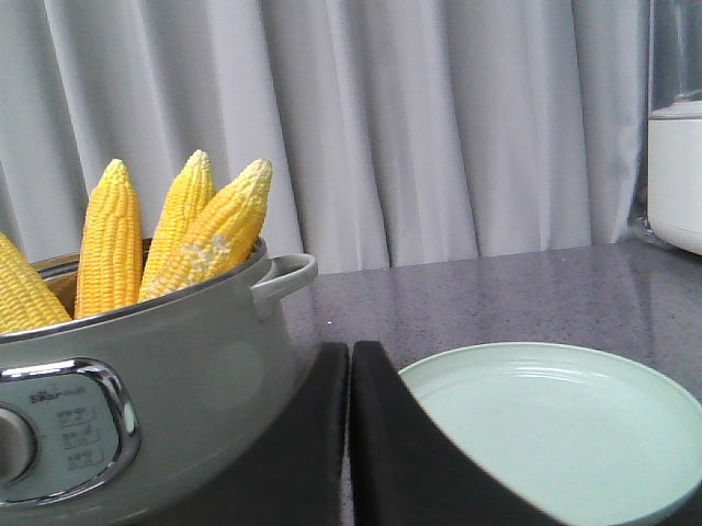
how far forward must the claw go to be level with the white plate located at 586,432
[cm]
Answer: 17.3 centimetres
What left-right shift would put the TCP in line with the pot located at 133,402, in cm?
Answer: 11.5 centimetres to the left
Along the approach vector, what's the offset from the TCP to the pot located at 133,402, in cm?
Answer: 14.2 centimetres
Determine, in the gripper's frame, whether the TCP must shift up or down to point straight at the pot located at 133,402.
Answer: down
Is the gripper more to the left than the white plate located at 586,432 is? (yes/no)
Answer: yes
